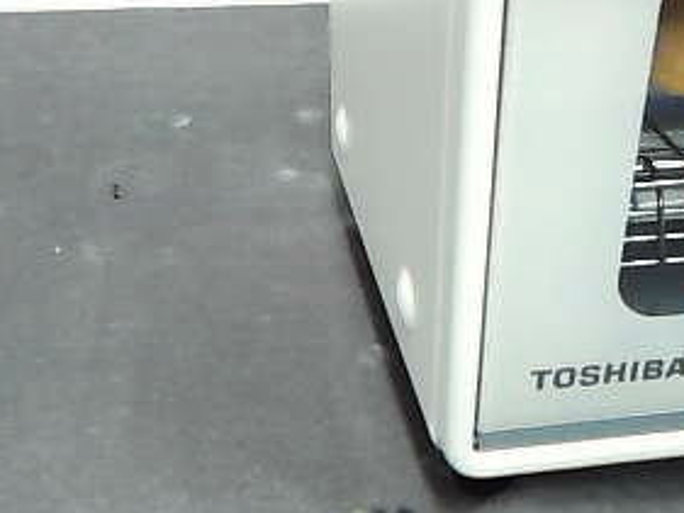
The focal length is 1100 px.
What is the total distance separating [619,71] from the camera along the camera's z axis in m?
0.233

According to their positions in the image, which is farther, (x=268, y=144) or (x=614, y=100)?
(x=268, y=144)

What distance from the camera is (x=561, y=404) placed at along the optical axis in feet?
0.907

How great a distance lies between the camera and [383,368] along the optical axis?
14.60 inches

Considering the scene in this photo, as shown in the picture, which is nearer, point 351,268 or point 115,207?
point 351,268

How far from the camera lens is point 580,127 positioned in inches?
9.39

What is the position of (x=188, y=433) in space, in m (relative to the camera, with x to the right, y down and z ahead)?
(-0.048, 0.055, 0.343)

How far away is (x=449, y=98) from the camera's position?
24.2 cm

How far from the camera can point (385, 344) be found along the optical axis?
1.260ft

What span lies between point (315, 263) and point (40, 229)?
0.387 ft

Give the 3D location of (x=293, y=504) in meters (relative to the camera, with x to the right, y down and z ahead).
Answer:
(-0.014, 0.071, 0.314)

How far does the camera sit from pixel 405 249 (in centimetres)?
31.0

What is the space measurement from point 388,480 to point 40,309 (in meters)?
0.158

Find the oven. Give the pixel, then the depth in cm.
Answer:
(429, 32), 25.6 cm

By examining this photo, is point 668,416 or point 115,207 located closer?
point 668,416

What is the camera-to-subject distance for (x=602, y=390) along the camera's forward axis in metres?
0.276

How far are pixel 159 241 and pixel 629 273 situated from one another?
0.239 metres

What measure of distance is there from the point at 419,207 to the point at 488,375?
0.046m
